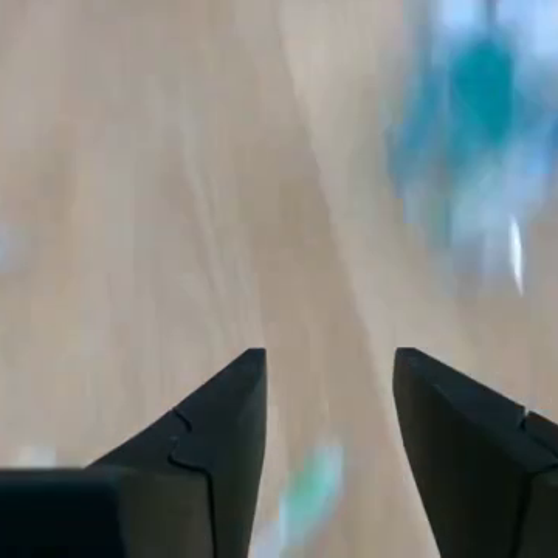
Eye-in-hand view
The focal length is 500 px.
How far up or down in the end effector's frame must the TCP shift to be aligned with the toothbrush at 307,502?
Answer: 10.1 centimeters down
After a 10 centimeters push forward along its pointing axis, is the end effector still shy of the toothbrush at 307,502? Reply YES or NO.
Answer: NO
